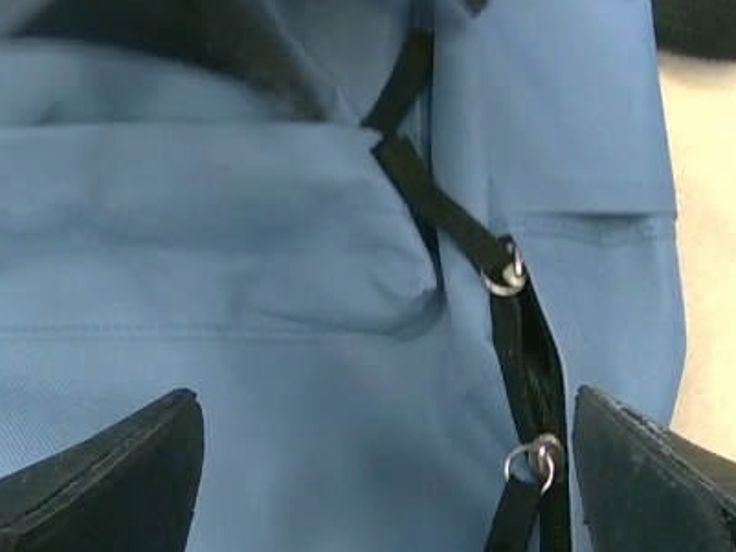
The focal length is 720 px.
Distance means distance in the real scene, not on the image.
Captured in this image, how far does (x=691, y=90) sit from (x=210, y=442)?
200mm

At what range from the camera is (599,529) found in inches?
4.89

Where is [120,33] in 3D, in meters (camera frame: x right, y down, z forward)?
(-0.051, -0.049, 0.152)

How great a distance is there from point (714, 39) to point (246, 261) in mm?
170

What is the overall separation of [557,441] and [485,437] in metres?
0.021

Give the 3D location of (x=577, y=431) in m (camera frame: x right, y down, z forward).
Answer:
(0.042, 0.031, 0.142)

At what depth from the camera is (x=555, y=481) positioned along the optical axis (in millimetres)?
168

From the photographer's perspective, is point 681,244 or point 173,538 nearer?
point 173,538

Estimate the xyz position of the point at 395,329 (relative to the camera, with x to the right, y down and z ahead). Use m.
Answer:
(0.008, 0.016, 0.209)

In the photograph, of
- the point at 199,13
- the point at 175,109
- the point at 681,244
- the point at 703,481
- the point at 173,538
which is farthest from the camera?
the point at 681,244

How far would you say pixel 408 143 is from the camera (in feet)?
0.642

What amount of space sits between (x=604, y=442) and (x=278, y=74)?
0.399ft

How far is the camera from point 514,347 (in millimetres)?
180

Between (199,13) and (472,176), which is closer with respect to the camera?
(199,13)

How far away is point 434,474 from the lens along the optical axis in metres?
0.198

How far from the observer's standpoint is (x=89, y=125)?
192 millimetres

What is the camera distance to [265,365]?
0.701 feet

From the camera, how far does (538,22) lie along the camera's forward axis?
223 mm

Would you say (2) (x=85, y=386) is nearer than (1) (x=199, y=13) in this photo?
No

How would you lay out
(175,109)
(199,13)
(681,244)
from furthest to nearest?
(681,244) > (175,109) > (199,13)

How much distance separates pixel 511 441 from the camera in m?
0.180

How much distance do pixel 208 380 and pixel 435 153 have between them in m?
0.094

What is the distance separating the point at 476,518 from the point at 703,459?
90 millimetres
